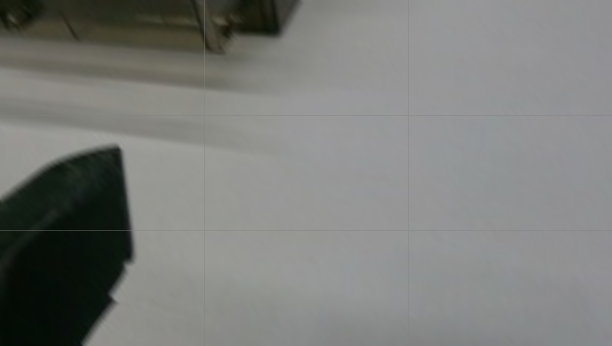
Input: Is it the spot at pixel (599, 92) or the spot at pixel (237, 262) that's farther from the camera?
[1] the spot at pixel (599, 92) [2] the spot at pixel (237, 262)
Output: 1
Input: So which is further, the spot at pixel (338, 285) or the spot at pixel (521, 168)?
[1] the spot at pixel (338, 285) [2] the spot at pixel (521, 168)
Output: 2
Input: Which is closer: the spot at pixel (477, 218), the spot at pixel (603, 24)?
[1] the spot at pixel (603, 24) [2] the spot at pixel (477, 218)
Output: 2
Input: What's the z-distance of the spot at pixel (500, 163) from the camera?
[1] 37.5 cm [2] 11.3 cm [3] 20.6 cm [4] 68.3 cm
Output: 3
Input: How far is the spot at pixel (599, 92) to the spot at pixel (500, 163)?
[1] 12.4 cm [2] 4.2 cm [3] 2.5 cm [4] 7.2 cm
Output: 4
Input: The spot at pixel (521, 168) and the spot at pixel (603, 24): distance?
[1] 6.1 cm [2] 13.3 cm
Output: 2
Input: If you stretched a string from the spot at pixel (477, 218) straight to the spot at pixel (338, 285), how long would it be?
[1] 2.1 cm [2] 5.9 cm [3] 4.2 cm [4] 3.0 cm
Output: 2
